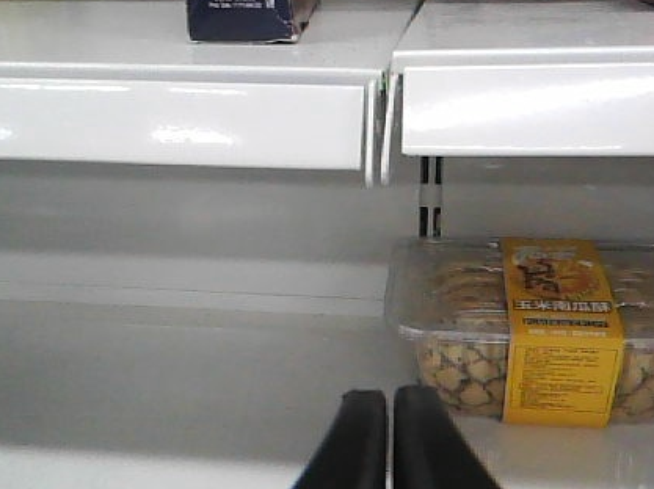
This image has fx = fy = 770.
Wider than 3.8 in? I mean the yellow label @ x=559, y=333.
No
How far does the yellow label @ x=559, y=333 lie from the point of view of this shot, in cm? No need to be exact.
Approx. 52 cm
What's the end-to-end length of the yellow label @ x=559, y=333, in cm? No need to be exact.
Approx. 15 cm
